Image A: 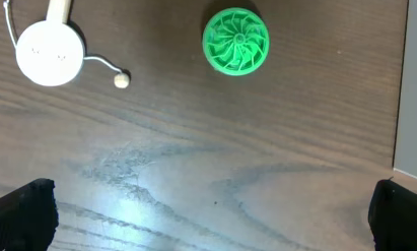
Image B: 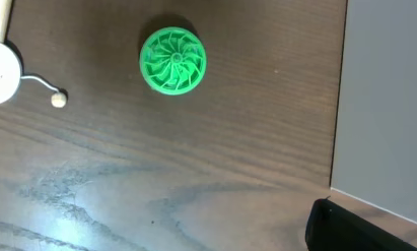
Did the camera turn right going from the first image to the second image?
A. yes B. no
A. yes
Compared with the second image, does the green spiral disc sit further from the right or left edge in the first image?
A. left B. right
A. left
